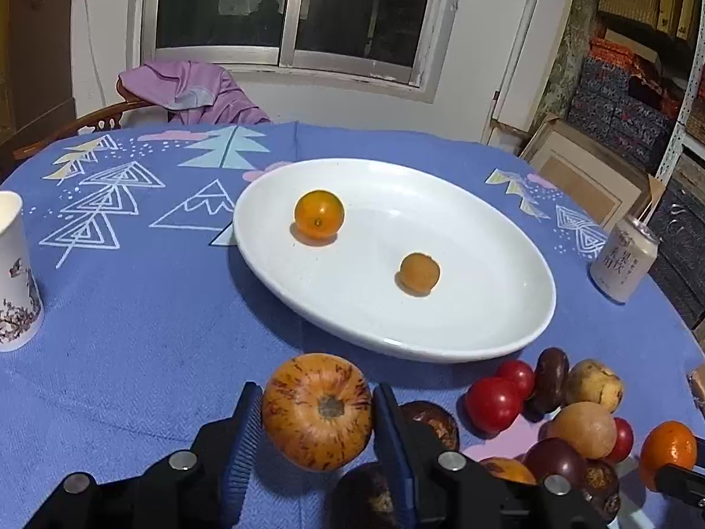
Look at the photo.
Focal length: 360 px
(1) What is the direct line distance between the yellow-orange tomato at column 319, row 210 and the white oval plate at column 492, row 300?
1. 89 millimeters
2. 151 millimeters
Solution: 2
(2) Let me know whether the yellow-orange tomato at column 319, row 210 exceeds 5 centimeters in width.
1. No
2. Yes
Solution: 1
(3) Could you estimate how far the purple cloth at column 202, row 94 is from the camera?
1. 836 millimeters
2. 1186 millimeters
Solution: 1
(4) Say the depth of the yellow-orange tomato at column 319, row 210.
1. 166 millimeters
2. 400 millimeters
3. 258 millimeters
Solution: 3
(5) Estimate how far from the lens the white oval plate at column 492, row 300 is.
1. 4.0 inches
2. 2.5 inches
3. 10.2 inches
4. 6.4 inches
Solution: 3
